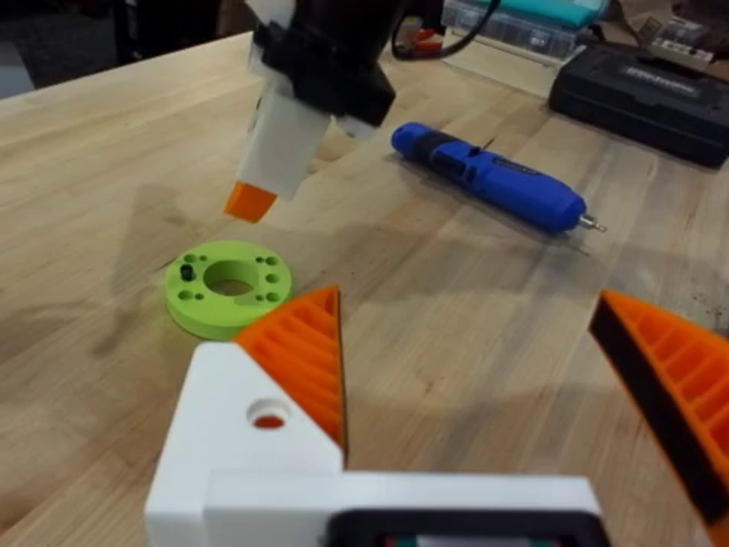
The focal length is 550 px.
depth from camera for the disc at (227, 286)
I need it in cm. 39.2 cm
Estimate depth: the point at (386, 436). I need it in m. 0.322 m
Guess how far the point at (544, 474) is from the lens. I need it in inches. 12.7 in
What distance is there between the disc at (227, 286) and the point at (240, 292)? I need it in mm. 12 mm
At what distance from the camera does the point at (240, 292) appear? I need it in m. 0.389 m
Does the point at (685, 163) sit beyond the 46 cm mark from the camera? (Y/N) Y
